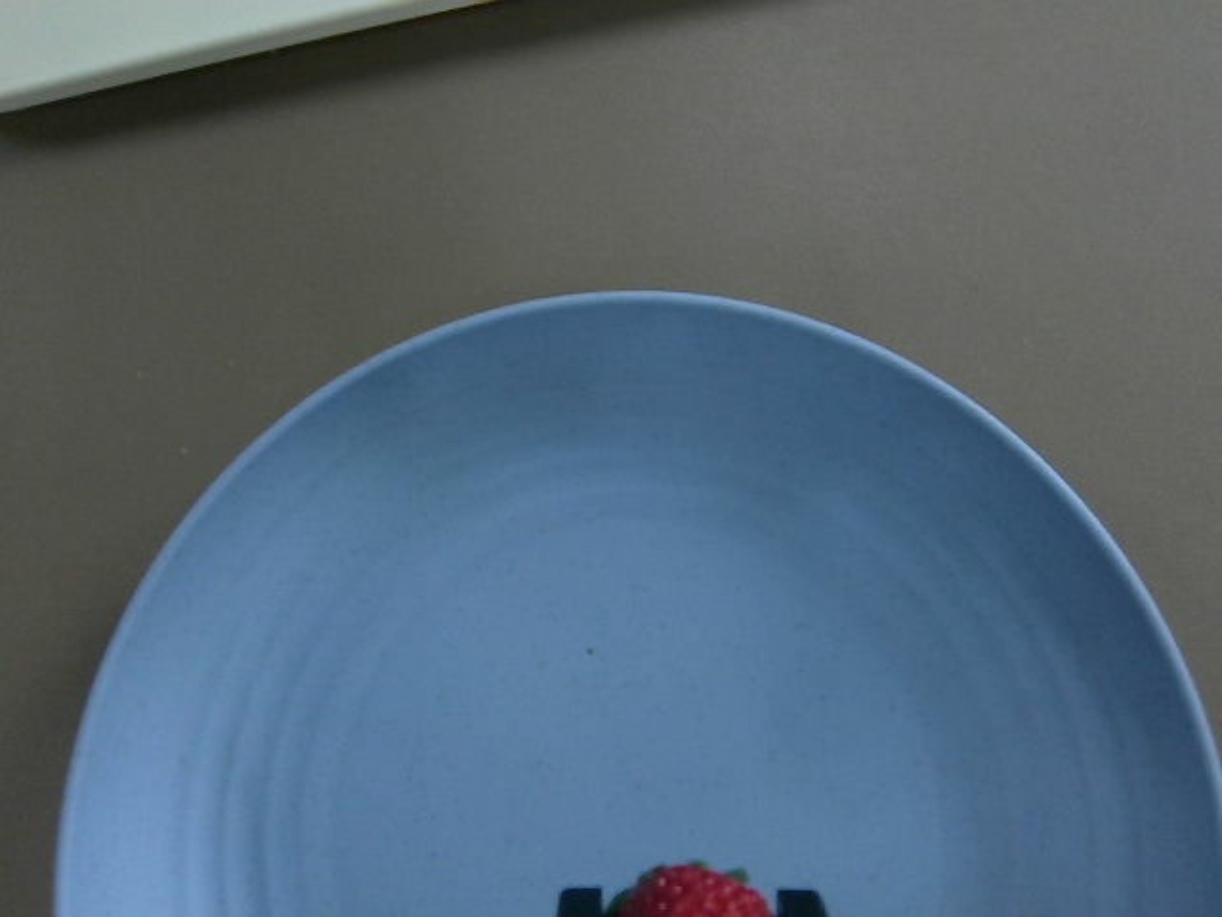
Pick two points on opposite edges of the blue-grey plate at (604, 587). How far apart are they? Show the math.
Actual span ≈ 20.2 cm
Opposite edges: (132, 604), (1152, 604)
Span in pixels = 1152 − 132 = 1020 px
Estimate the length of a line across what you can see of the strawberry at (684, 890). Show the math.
Actual span ≈ 2.2 cm
Opposite edges: (627, 890), (755, 890)
Span in pixels = 755 − 627 = 128 px
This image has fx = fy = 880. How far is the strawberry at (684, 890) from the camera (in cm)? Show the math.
Depth = focal length × actual span ÷ span in pixels = 880 × 2.2 ÷ 128 = 15.1 cm
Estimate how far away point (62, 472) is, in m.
0.219
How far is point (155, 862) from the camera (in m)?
0.181
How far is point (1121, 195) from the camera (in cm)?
21.4
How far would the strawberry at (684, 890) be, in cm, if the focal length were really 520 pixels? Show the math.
Depth = focal length × actual span ÷ span in pixels = 520 × 2.2 ÷ 128 = 8.9 cm
